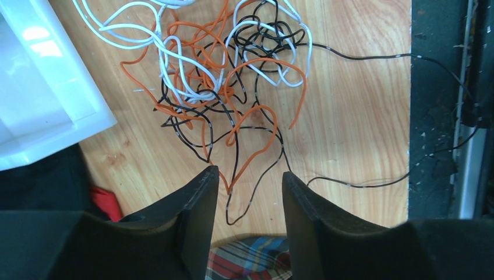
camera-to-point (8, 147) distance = 22.5 centimetres.
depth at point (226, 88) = 19.5 centimetres.
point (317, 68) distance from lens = 18.5 centimetres.
